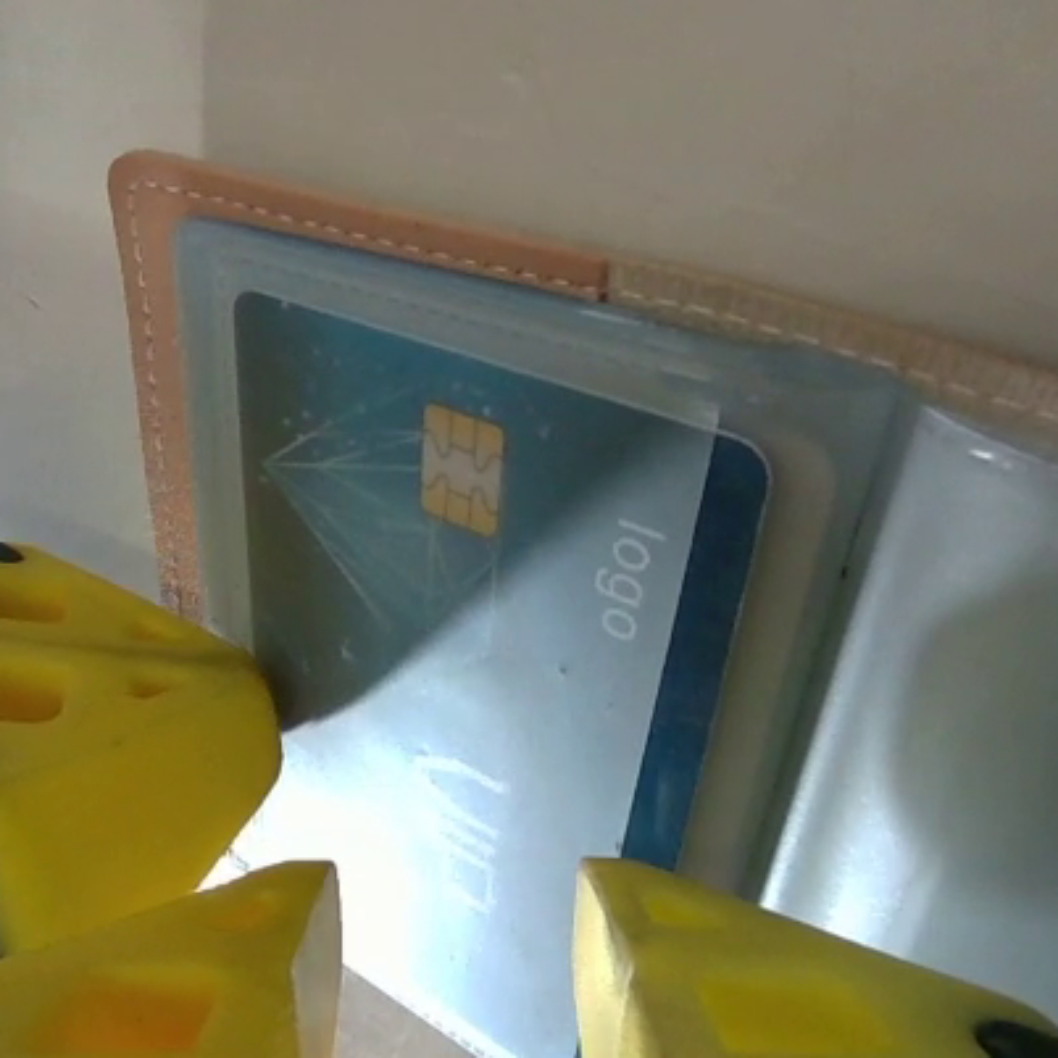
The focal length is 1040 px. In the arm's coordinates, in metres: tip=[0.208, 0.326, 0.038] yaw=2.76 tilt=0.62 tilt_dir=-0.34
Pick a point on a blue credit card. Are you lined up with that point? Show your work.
Blue credit card: at (498, 556)
Where the gripper would land if lowered straight down: (541, 823)
Gap right in the picture ≈ -0.006 m
Gap up in the picture ≈ 0.029 m
Picture right, in the arm's axes = (cos(yaw), sin(yaw)) = (cos(2.76), sin(2.76)) = (-0.928, 0.372)
Picture up, in the arm's axes = (-sin(yaw), cos(yaw)) = (-0.372, -0.928)
Move = gap right · picture right + gap up · picture up = -0.006 · (-0.928, 0.372) + 0.029 · (-0.372, -0.928) = (-0.005, -0.029) m
New position = tip + move = (0.208, 0.326) + (-0.005, -0.029) = (0.203, 0.297) m
Length of the move = √((-0.005)² + (-0.029)²) = 0.029 m
Lined up (within 0.02 m)? 0.029 ≥ 0.02, so no
